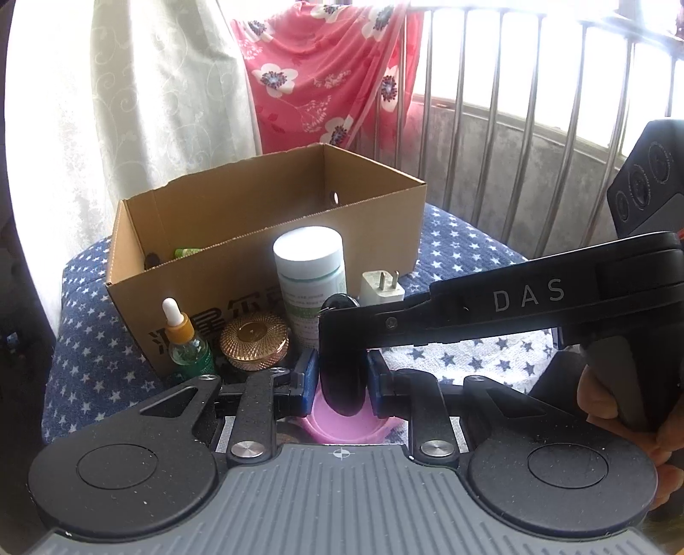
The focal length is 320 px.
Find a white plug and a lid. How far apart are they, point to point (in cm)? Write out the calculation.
White plug: at (381, 287), depth ≈ 26.4 cm
Lid: at (307, 253), depth ≈ 21.2 cm
Difference across the image ≈ 6.0 cm
Depth difference = 26.4 - 21.2 = 5.2 cm
Distance = sqrt(difference across the image^2 + depth difference^2) = sqrt(6.0^2 + 5.2^2) = 7.9 cm
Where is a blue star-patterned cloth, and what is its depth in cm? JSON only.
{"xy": [101, 372], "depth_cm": 23.8}
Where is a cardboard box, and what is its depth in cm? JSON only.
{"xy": [231, 208], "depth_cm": 40.9}
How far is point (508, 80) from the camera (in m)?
0.761
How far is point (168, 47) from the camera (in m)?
0.691
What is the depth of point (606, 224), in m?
0.706
